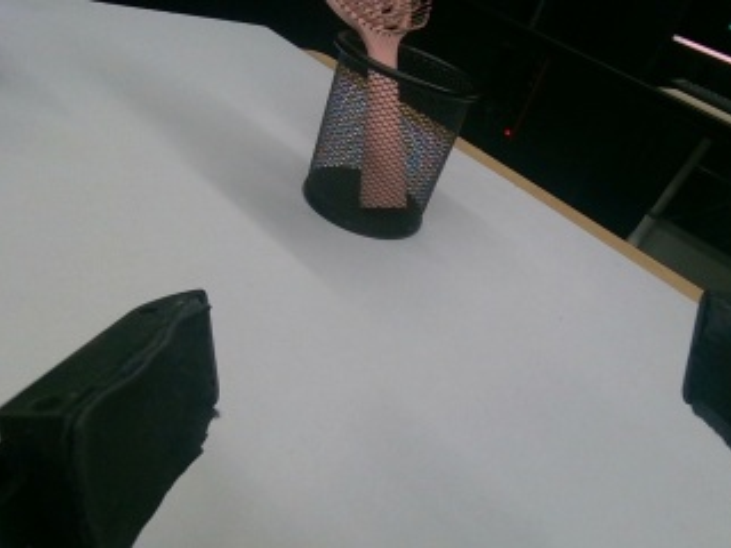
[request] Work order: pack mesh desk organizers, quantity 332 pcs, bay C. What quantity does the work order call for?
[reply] 332 pcs
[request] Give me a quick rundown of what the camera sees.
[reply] A black mesh cup with a pink hairbrush in it stands near the edge of a white tabletop. Two dark gripper fingers show at the left and right edges of the view, with open table between them. The area beyond the table is mostly dark.
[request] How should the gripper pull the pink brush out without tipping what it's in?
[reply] Grip it above the rim, lift straight up slowly.
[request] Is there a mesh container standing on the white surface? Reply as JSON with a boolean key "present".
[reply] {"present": true}
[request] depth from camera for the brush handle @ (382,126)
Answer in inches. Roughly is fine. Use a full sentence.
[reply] The brush handle @ (382,126) lies at roughly 11 in from the camera.
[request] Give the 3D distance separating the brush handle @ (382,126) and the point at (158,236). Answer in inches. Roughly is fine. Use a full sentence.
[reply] From the brush handle @ (382,126) to the point at (158,236) it is 5 in.
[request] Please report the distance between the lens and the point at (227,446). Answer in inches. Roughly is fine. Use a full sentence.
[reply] The camera is separated from the point at (227,446) by 7 in.
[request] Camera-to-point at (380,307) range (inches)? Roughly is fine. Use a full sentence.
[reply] The point at (380,307) lies at roughly 10 in from the camera.
